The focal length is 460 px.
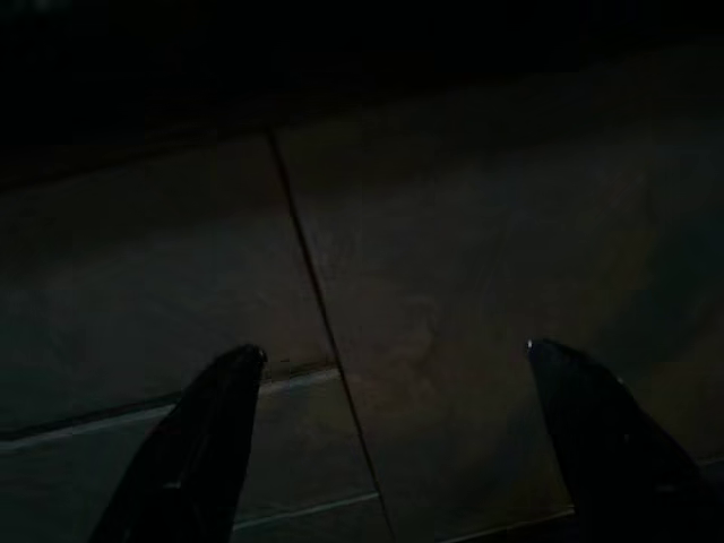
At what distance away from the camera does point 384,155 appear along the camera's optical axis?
217 mm

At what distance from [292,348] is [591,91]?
0.724 ft

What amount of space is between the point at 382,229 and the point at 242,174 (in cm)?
7.7

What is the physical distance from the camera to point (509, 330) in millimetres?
331

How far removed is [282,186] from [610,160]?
0.553 ft

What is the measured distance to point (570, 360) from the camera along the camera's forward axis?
0.313 ft

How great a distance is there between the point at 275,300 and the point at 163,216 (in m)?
0.079

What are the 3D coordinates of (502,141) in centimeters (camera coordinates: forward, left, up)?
(22.2, -6.5, 6.4)

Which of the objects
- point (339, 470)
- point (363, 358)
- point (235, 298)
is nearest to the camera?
point (235, 298)

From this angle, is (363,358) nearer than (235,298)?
No

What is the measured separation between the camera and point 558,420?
9.7 cm

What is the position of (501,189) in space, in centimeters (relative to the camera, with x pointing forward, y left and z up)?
(24.2, -7.0, 4.5)

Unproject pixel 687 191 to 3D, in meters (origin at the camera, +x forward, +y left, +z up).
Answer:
(0.266, -0.184, 0.049)

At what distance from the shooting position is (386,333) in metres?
0.308

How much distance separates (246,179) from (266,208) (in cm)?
1.9

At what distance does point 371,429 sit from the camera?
15.44 inches

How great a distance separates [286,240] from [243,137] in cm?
6.0

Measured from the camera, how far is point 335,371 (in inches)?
12.91

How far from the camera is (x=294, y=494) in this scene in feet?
1.504

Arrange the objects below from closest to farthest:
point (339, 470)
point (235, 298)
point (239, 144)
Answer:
point (239, 144)
point (235, 298)
point (339, 470)

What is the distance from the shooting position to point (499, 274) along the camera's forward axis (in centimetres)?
28.7

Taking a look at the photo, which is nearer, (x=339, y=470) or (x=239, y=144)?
(x=239, y=144)

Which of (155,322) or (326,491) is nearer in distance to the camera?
(155,322)
